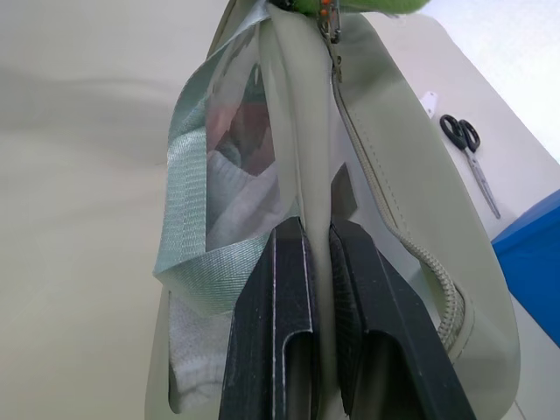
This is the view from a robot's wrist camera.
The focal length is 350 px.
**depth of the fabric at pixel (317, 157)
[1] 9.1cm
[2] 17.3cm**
[1]

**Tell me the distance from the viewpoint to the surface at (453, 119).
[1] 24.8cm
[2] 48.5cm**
[2]

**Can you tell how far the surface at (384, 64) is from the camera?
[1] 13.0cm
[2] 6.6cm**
[1]

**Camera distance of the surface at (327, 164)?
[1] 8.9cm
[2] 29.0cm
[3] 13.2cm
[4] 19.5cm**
[1]

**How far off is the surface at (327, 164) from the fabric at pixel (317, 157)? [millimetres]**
3mm.

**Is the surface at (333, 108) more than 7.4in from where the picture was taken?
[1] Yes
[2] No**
[2]

